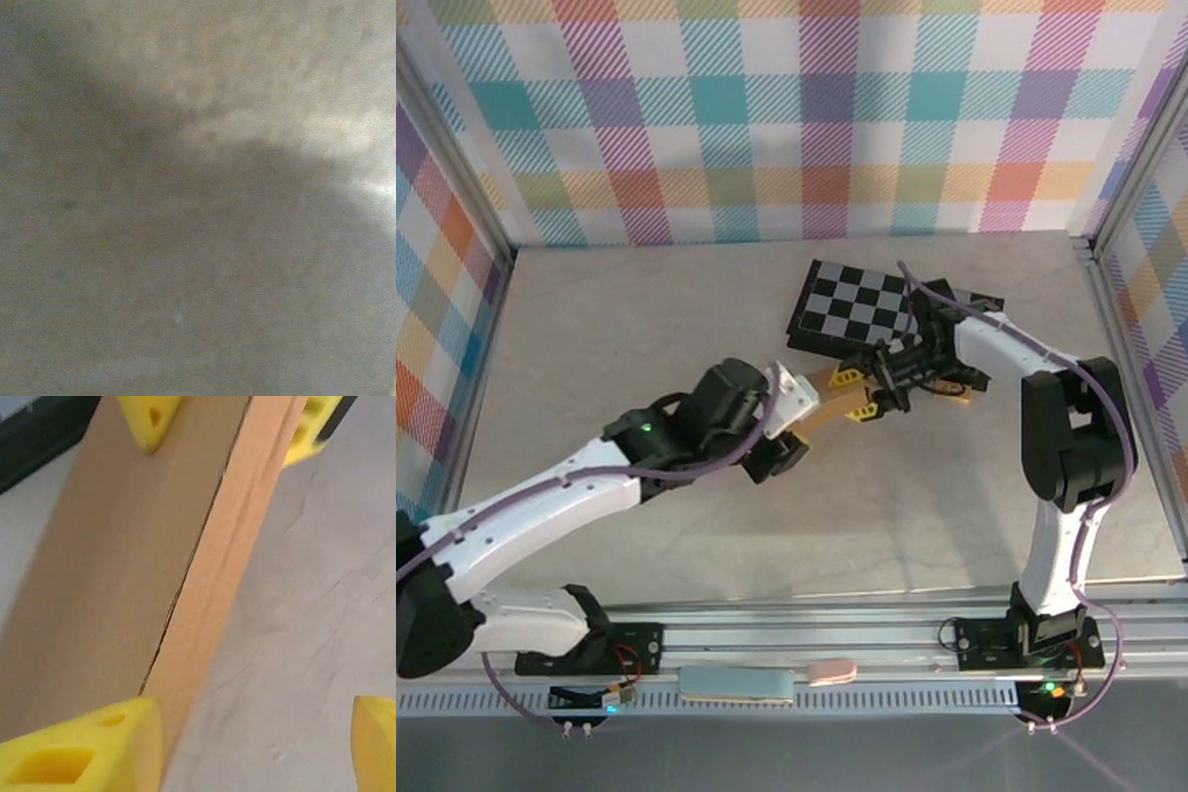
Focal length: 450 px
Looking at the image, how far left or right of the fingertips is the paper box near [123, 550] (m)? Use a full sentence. With respect to the gripper tips, the lateral displacement of the paper box near [123, 550] is 0.048 m to the left.
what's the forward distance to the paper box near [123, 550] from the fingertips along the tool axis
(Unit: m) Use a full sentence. The gripper's remaining advance to be level with the paper box near [123, 550] is 0.081 m.
